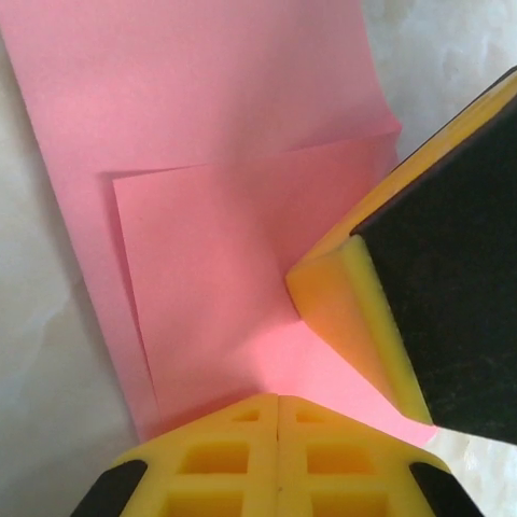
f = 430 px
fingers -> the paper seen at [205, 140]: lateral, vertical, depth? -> 1.6 cm left / 5.5 cm up / 2.4 cm forward.
